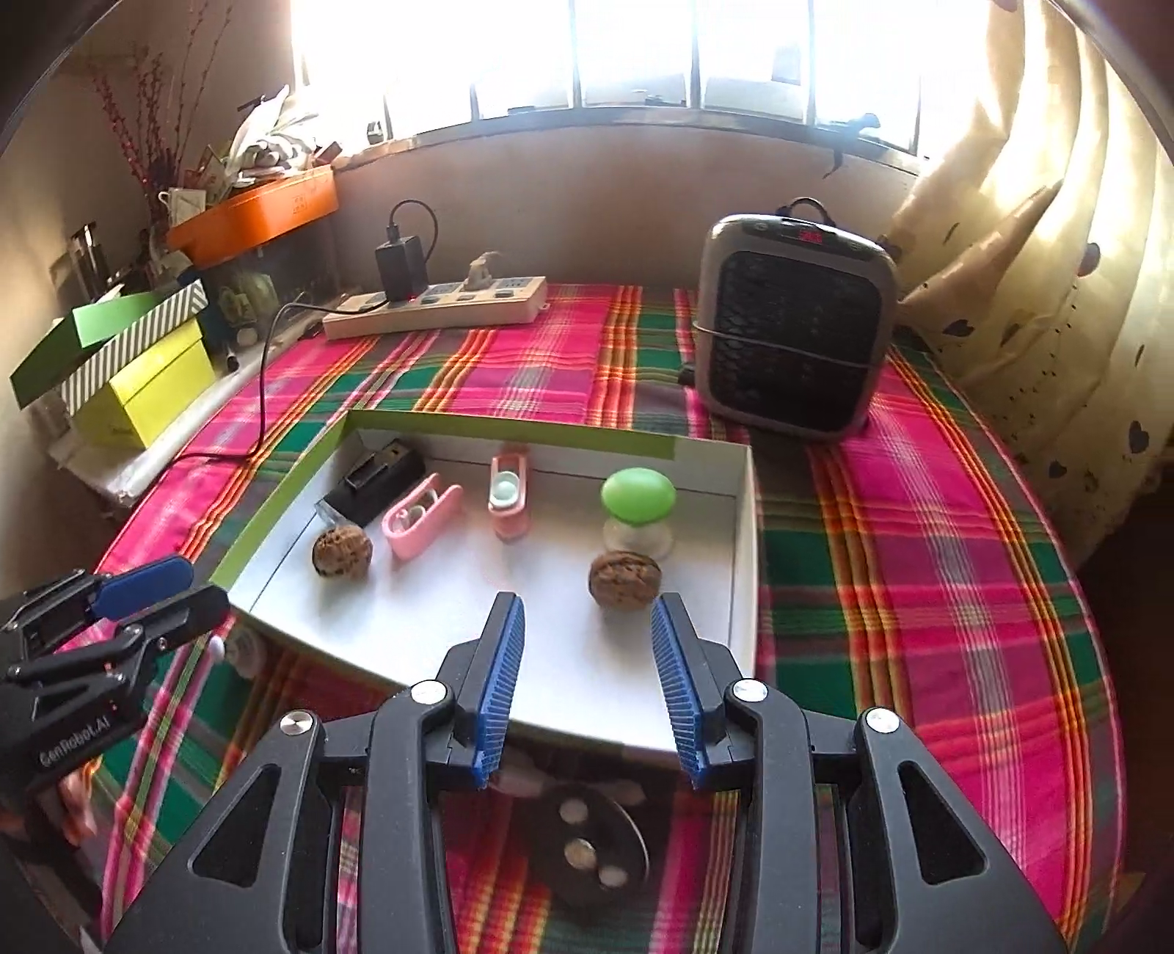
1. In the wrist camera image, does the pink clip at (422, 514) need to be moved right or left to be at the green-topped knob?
right
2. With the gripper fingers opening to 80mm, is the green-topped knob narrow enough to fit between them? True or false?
true
